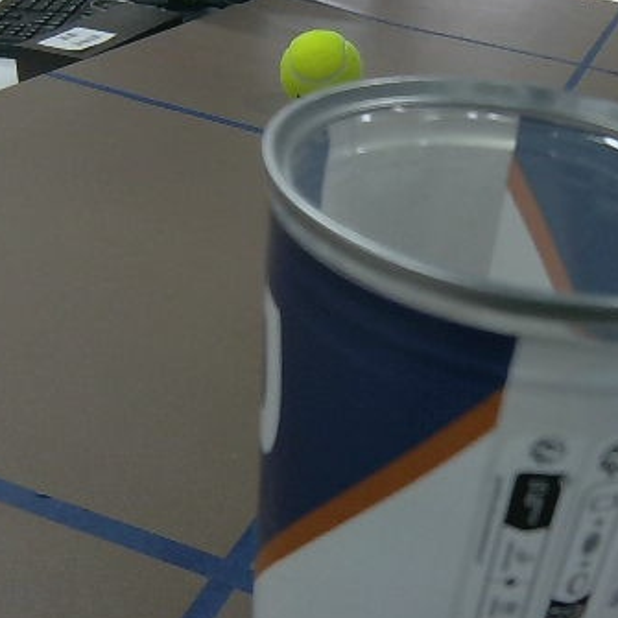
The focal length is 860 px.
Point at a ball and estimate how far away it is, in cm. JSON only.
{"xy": [318, 59], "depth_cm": 70.5}
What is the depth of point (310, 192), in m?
0.135
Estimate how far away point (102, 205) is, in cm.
54.5
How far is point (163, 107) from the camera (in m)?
0.697
